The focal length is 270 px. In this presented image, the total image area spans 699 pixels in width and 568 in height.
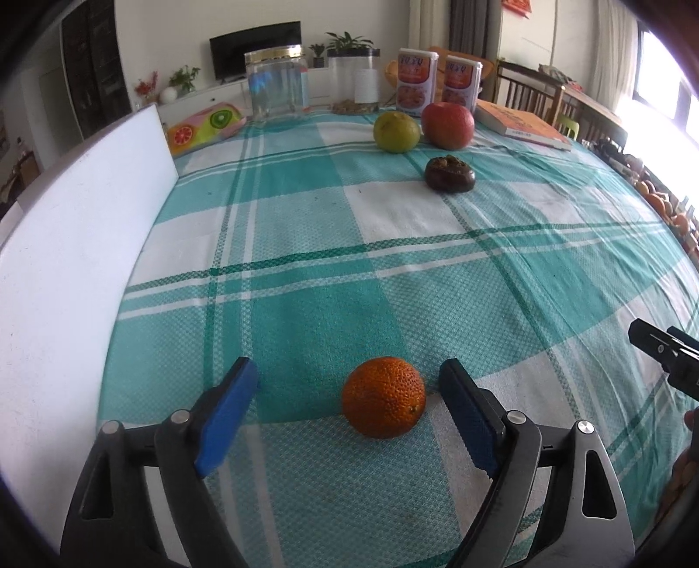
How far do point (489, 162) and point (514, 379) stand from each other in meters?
0.26

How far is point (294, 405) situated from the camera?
4.28 inches

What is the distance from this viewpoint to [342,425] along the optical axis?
4.07 inches

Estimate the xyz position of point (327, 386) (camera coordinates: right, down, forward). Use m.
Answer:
(-0.008, 0.043, 0.114)

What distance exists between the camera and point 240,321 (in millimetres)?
136

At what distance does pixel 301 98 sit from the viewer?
0.32 metres

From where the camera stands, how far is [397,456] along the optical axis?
0.310ft

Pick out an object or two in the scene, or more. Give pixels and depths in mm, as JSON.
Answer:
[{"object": "orange", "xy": [383, 398], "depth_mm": 88}, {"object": "desk", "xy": [306, 245], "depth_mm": 170}]

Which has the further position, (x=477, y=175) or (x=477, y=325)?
(x=477, y=175)

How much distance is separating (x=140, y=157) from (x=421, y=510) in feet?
1.01

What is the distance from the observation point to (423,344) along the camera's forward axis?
0.414 ft

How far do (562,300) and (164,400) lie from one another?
0.25 metres

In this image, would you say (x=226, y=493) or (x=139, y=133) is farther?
(x=139, y=133)

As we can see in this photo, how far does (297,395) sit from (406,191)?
0.579 feet

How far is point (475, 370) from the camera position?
4.56 inches

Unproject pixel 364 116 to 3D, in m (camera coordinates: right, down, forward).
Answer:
(0.028, -0.270, 0.357)

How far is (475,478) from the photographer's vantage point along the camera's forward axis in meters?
0.08

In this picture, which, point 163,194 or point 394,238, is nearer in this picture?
point 394,238
